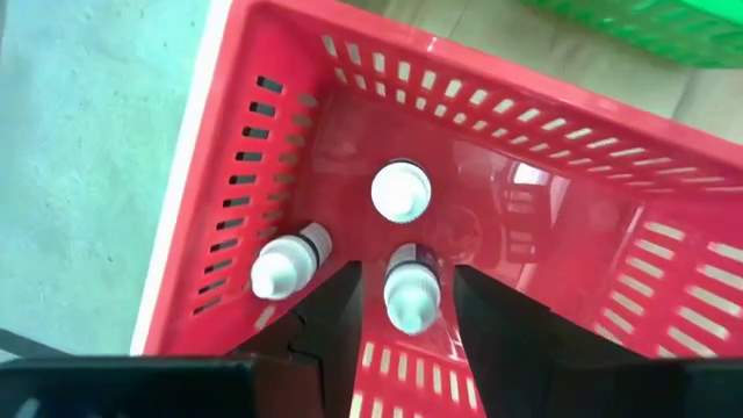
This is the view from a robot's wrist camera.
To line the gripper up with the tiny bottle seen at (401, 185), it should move 0.3 cm to the left and 2.7 cm up.
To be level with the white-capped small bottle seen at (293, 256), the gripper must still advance 0.8 cm.
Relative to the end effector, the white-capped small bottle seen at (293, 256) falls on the left.
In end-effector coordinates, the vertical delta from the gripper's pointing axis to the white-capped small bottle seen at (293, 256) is 0.3 cm up.
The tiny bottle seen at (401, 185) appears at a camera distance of 10.4 cm.
